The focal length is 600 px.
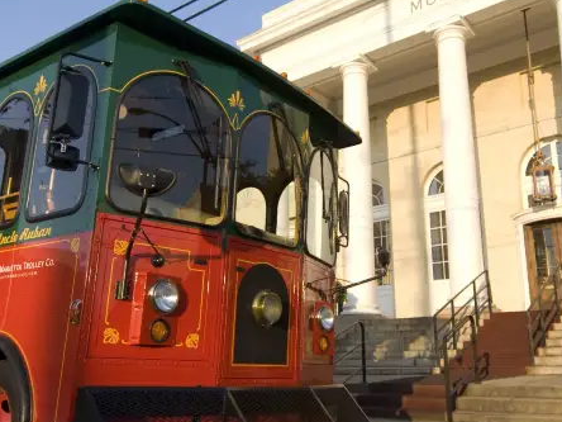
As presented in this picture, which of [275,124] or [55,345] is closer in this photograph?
[55,345]

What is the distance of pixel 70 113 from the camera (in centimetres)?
427

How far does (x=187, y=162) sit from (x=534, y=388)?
20.8 ft

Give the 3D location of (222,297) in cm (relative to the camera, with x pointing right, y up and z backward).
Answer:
(-43, -64, -451)

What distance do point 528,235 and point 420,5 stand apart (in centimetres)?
709

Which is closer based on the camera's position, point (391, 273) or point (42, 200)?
point (42, 200)

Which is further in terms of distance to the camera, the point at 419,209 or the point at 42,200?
the point at 419,209

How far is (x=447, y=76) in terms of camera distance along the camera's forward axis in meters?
15.4

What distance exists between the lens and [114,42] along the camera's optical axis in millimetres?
4376

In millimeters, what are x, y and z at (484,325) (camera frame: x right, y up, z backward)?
(4203, -2349, -12016)

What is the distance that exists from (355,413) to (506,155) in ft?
47.0

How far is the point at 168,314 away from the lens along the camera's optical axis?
13.7 feet

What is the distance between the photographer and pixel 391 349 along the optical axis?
13.8m

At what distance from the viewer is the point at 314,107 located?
584 cm

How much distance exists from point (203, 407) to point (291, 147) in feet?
8.11

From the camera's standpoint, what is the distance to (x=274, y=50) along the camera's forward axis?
19585 millimetres

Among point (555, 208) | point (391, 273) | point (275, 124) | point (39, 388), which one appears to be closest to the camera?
point (39, 388)

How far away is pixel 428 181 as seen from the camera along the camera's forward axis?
19259 millimetres

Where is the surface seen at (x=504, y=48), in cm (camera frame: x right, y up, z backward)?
(667, 483, -1744)

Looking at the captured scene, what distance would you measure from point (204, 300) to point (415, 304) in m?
14.8

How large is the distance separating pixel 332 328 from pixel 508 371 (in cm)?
607

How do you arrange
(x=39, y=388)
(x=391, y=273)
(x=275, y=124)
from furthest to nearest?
(x=391, y=273)
(x=275, y=124)
(x=39, y=388)

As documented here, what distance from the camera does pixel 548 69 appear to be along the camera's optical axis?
17179 mm
